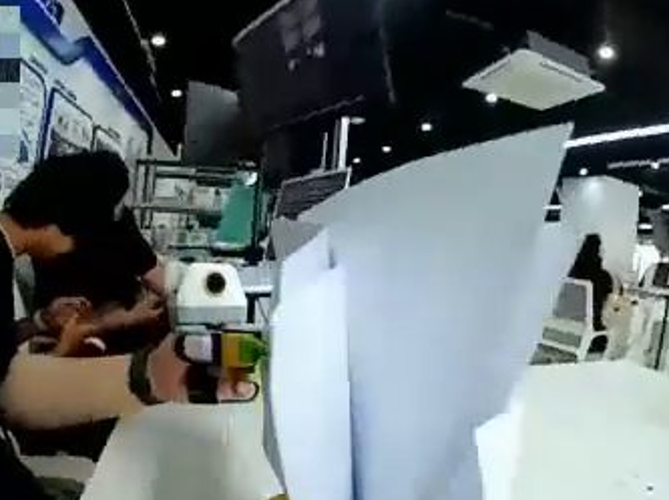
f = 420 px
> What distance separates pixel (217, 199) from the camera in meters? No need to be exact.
Pixel (217, 199) sits about 4.8 m away.
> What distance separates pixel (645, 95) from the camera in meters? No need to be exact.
Pixel (645, 95) sits about 3.1 m away.
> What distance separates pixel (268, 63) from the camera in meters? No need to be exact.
Pixel (268, 63) sits about 1.0 m away.
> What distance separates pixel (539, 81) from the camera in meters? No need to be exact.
Pixel (539, 81) sits about 3.0 m away.
